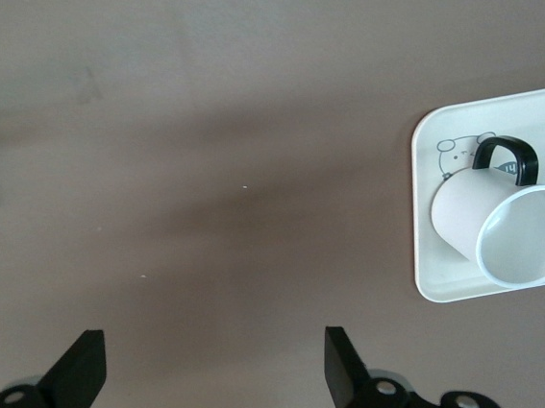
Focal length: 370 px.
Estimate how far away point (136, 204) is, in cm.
37.3
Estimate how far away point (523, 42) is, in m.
0.344
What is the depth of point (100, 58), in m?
0.329
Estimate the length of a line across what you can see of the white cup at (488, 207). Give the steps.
Real size ≈ 12.7 cm
Edge pixels: (488, 138), (488, 276)
Apparent size = 276 - 138 = 138 px
